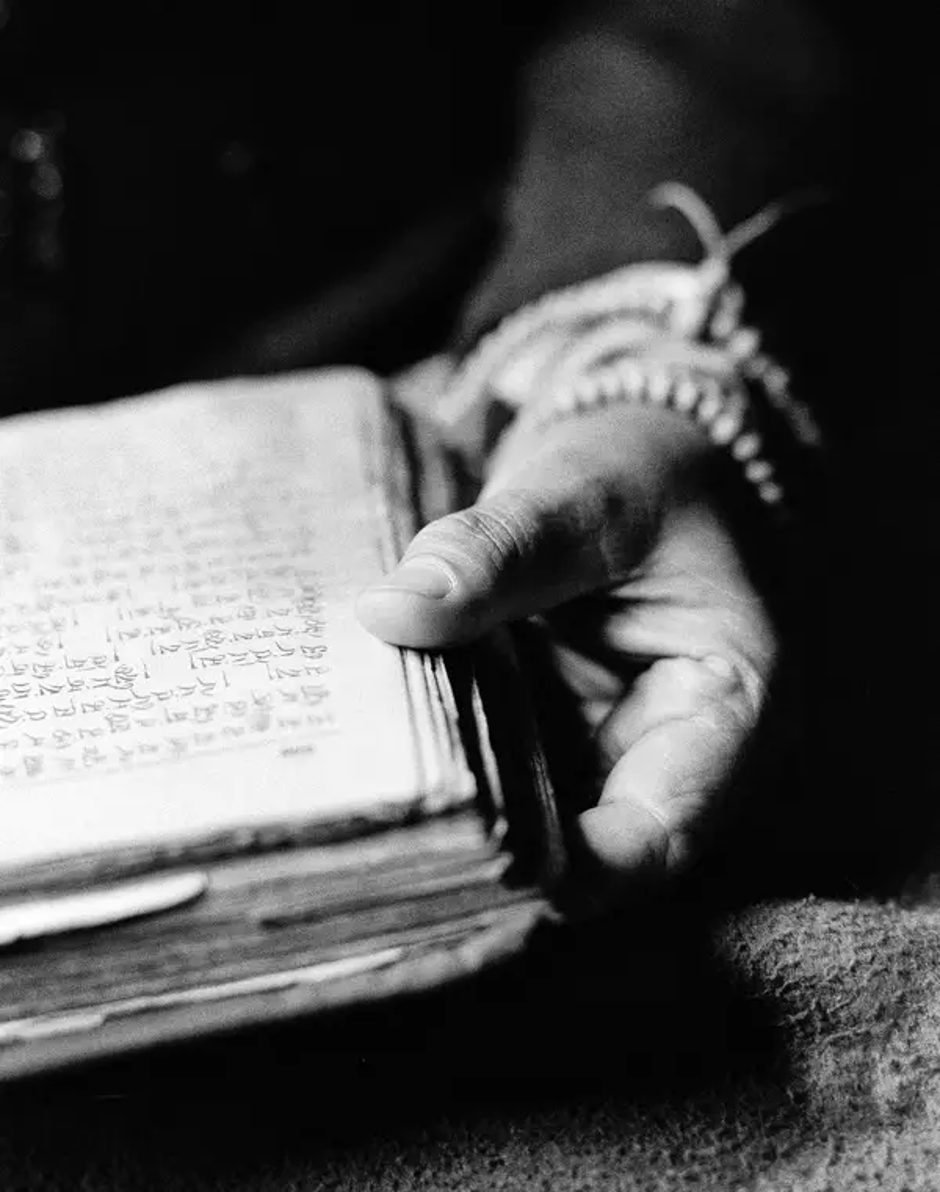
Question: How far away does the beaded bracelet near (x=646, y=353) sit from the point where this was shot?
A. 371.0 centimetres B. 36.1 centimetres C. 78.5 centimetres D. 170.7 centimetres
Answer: B

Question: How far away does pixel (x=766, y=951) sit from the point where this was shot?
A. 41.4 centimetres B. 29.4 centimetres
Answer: B

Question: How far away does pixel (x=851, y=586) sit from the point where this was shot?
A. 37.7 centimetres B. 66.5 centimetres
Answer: A

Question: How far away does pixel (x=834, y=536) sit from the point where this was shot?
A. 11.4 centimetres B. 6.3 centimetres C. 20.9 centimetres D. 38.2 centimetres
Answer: D

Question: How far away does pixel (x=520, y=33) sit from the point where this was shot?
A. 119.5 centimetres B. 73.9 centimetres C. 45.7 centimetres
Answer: C

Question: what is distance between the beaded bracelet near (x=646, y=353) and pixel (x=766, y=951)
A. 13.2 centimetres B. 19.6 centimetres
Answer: A

